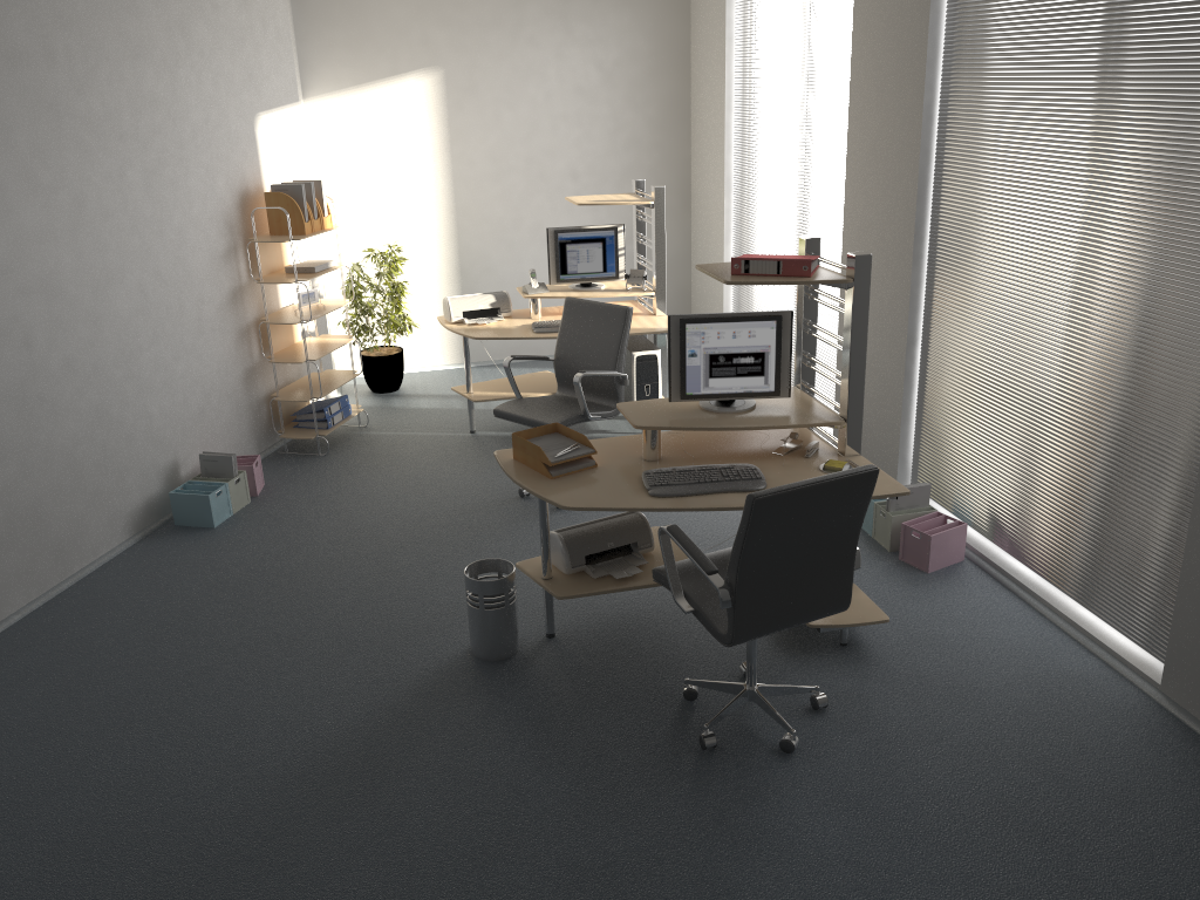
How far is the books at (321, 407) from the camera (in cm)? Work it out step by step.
Edges: (292, 418), (350, 407)
Physical size: about 39.2 cm
Apparent size = sqrt((350 - 292)^2 + (418 - 407)^2) = 59 px
Focal length: about 1040 px
Distance from the camera = focal length * physical size / apparent size = 1040 * 39.2 / 59 = 691.0 cm
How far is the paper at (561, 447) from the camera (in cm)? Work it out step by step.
Edges: (528, 441), (595, 451)
Physical size: about 28.5 cm
Apparent size = sqrt((595 - 528)^2 + (451 - 441)^2) = 68 px
Distance from the camera = focal length * physical size / apparent size = 1040 * 28.5 / 68 = 435.9 cm
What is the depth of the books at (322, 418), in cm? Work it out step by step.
Edges: (294, 414), (351, 416)
Physical size: about 38.0 cm
Apparent size = sqrt((351 - 294)^2 + (416 - 414)^2) = 57 px
Distance from the camera = focal length * physical size / apparent size = 1040 * 38.0 / 57 = 693.3 cm
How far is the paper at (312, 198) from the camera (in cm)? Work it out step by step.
Edges: (307, 180), (314, 220)
Physical size: about 25.8 cm
Apparent size = sqrt((314 - 307)^2 + (220 - 180)^2) = 41 px
Distance from the camera = focal length * physical size / apparent size = 1040 * 25.8 / 41 = 654.4 cm
